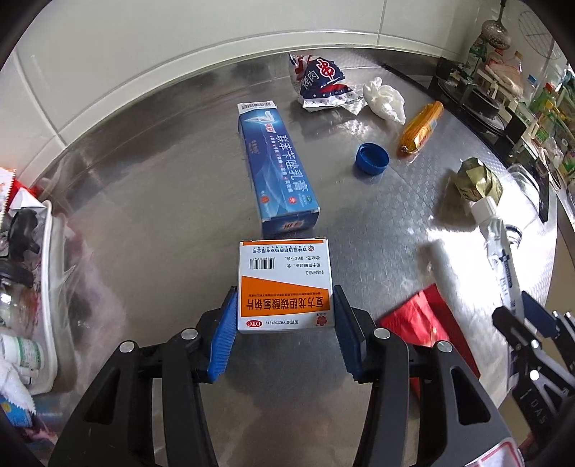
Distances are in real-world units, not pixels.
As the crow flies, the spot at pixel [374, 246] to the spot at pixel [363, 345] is 105 mm.
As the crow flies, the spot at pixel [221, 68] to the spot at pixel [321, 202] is 241 mm.
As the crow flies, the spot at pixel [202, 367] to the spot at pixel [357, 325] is 62 mm.
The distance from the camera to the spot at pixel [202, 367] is 62 mm.
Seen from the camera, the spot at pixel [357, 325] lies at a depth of 82 mm.
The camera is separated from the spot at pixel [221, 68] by 230 mm.
